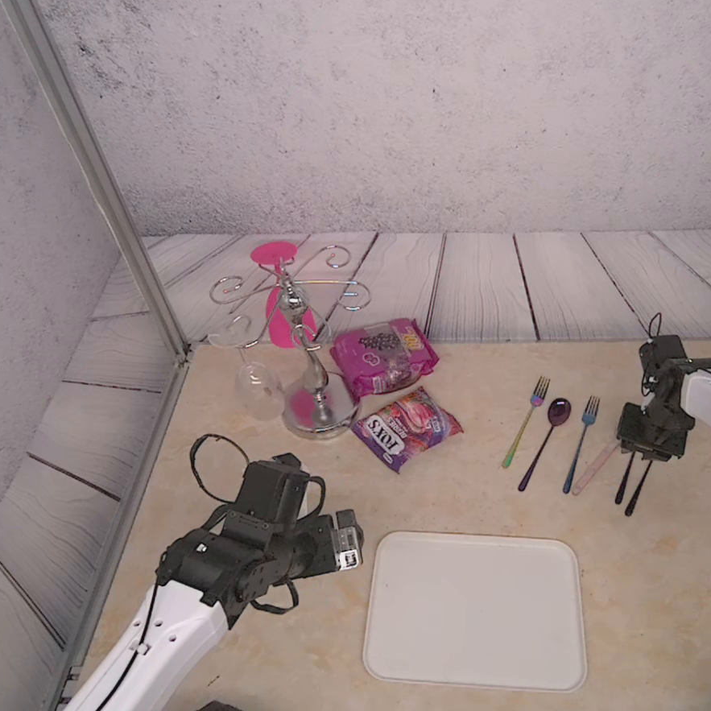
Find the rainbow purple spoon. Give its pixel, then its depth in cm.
(558, 413), 110.9 cm
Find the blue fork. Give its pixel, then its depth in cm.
(591, 408), 112.6 cm
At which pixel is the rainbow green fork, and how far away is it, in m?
(537, 399), 1.145 m
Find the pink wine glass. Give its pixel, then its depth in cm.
(289, 322), 97.2 cm
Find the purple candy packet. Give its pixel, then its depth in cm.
(406, 427), 107.5 cm
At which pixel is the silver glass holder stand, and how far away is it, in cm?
(319, 404), 111.9 cm
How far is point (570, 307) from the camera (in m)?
1.208
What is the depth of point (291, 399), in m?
1.204
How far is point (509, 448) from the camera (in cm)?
107.7
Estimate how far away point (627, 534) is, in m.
0.968
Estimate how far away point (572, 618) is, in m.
0.880
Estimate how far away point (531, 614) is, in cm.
87.5
